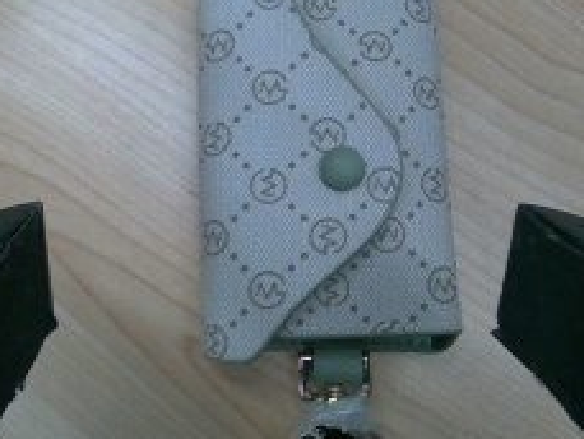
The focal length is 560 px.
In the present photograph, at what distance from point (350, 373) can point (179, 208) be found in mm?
63

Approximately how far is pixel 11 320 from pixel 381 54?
109mm

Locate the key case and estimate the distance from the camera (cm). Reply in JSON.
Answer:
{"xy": [325, 144], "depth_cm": 13.4}

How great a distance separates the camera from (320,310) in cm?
13.4

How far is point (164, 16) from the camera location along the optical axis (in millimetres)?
159

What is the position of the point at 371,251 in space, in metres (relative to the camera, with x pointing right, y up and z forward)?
(0.018, -0.007, 0.136)

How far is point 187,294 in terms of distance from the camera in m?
0.151

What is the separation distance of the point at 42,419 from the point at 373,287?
0.305 feet

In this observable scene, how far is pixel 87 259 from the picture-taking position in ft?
0.488

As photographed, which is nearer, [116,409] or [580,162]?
[116,409]

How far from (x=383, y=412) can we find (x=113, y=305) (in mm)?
78

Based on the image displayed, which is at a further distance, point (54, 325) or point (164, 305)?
point (164, 305)

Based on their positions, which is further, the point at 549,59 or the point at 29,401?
the point at 549,59

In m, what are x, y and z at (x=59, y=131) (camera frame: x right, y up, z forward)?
(-0.066, 0.025, 0.151)

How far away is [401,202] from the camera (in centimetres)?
13.8

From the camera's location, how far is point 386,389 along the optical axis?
0.154 m

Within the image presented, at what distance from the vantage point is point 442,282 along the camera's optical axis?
137mm

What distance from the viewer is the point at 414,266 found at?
137 mm
